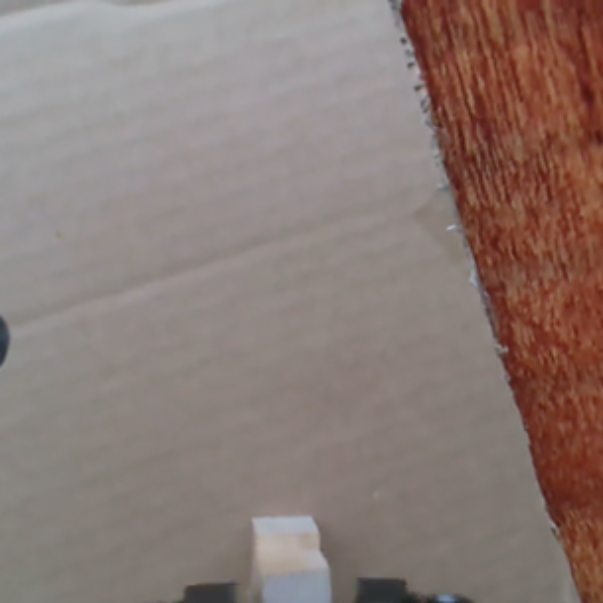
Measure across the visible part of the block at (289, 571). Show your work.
Real size ~ 2.3 cm
Endpoints: (252, 571), (329, 571)
Size in pixels = 329 - 252 = 77 px
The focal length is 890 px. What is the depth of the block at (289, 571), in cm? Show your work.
Distance = focal length * real size / size in pixels = 890 * 2.3 / 77 = 26.6 cm
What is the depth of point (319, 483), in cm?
29.0
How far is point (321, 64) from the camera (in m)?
0.28
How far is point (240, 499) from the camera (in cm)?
28.6
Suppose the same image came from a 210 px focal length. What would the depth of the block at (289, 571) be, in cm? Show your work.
Distance = focal length * real size / size in pixels = 210 * 2.3 / 77 = 6.3 cm
